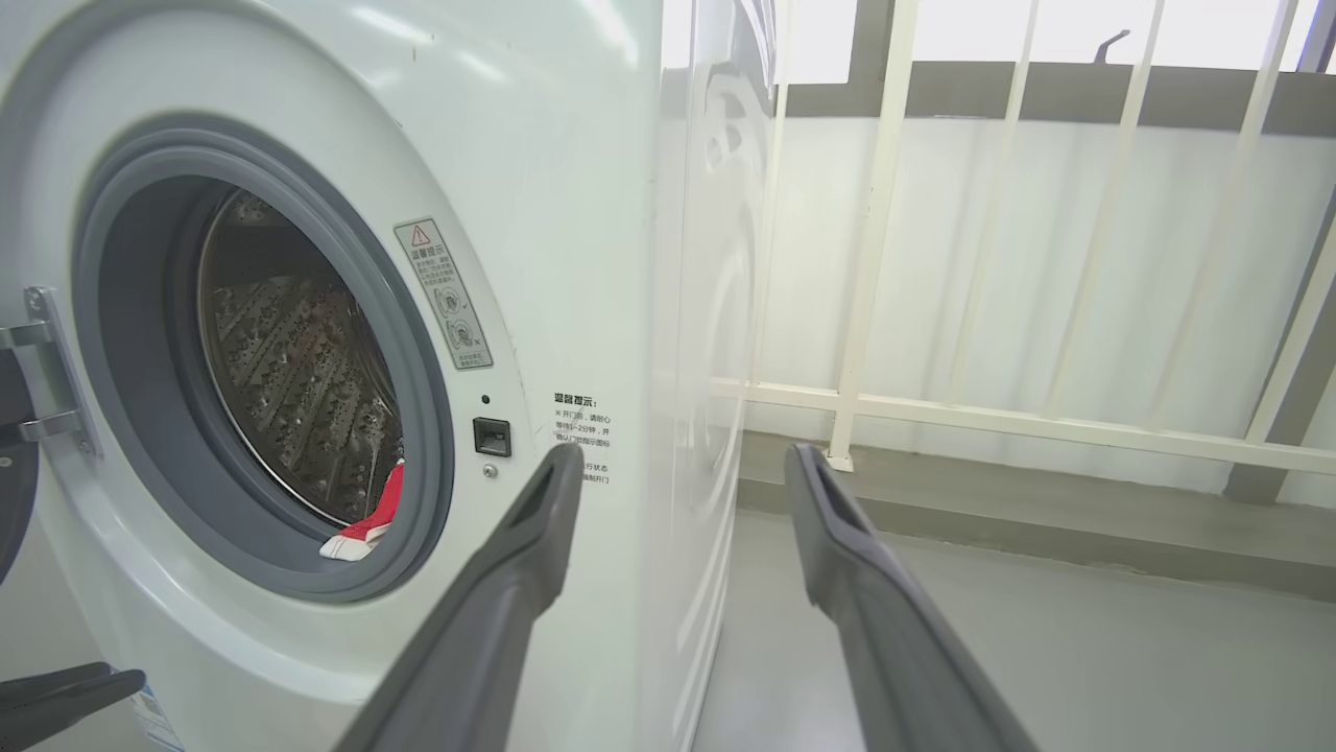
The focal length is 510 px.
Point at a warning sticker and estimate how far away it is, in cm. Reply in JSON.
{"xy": [420, 236], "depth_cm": 26.7}
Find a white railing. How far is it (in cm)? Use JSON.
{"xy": [1041, 424], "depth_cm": 102.5}
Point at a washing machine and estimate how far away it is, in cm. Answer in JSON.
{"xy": [382, 212], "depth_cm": 26.8}
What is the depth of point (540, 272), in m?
0.235
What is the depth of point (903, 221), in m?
1.039
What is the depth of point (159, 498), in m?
0.402
